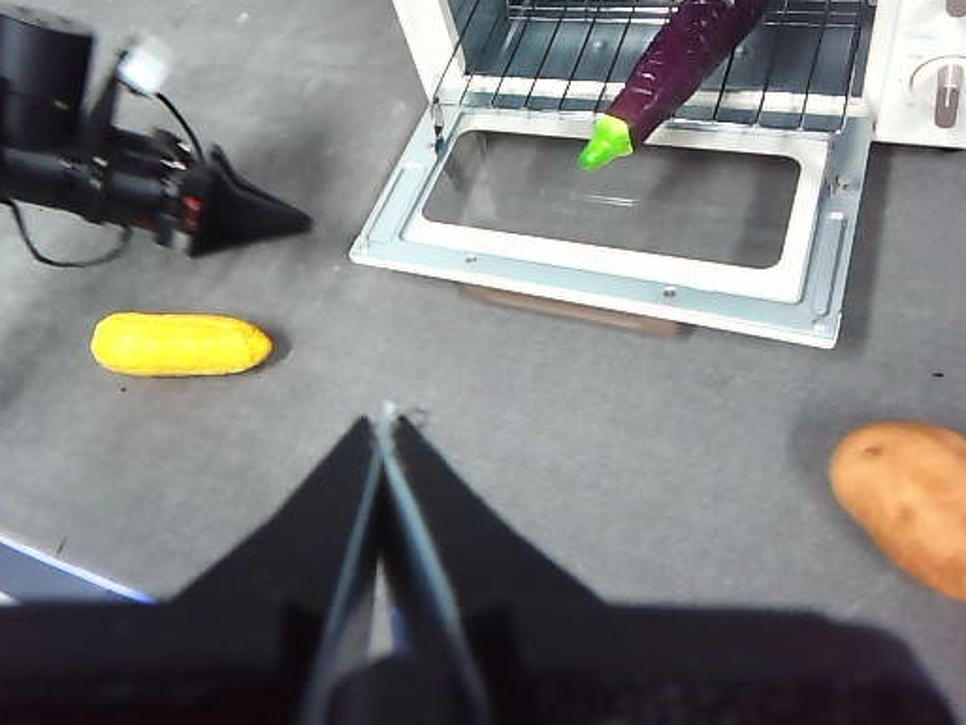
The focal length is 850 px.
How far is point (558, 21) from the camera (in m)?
0.647
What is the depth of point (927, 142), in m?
0.493
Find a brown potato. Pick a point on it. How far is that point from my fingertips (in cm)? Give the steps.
Where the fingertips would meet: at (385, 436), depth ≈ 13.4 cm
Brown potato: at (912, 503), depth ≈ 37.1 cm
Forward = object depth − fingertip depth = 37.1 − 13.4 = 23.7 cm
Right of the fingertips ≈ 22.9 cm
Down from the fingertips ≈ 7.5 cm
Distance = √(forward² + right² + down²) = √(23.7² + 22.9² + 7.5²) = 33.8 cm
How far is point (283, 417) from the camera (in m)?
0.555
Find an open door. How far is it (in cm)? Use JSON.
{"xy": [616, 219], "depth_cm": 56.7}
